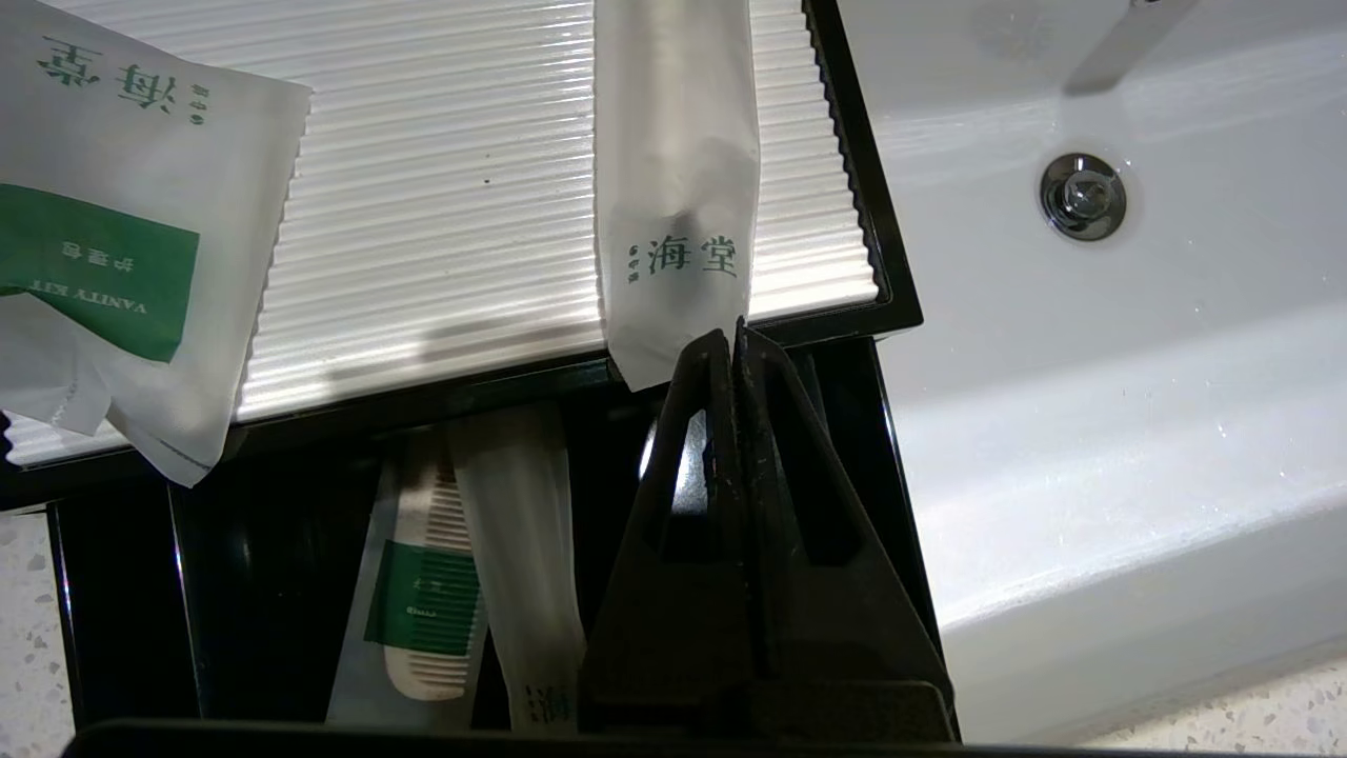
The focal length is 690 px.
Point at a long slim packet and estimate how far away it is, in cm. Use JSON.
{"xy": [674, 179], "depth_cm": 14.7}
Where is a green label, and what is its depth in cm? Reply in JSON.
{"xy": [106, 264], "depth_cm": 12.1}
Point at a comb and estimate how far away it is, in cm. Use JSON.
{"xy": [426, 600], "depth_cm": 18.9}
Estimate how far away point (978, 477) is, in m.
0.353
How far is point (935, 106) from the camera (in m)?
0.370
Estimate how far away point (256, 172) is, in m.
0.146
